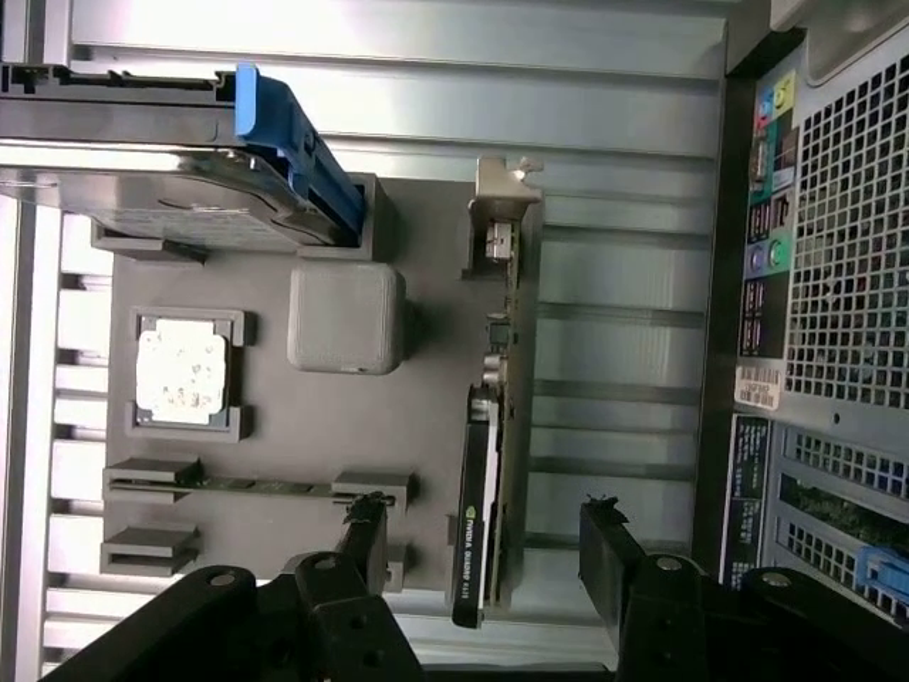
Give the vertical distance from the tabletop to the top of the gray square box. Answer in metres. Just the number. 0.147
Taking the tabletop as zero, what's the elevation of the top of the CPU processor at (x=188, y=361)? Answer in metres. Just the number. 0.024
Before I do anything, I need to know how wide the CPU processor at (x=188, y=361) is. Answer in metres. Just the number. 0.047
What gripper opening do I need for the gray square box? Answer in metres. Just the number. 0.029
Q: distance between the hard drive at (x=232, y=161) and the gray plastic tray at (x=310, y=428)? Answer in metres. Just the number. 0.171
